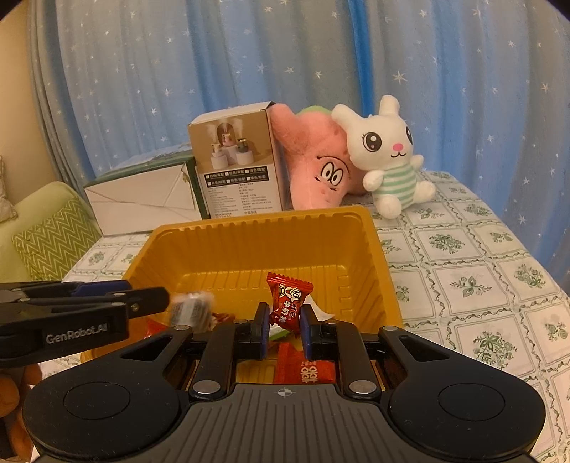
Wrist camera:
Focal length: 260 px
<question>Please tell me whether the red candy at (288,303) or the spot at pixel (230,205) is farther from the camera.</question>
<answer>The spot at pixel (230,205)</answer>
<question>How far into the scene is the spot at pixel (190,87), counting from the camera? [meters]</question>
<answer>About 0.650 m</answer>
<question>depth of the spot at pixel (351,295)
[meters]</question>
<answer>About 0.276 m</answer>
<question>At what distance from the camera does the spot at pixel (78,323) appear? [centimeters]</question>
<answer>About 8.7 cm</answer>
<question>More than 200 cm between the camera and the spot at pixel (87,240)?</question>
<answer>No</answer>
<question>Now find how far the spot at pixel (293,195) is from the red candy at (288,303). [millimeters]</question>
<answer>About 293 mm</answer>
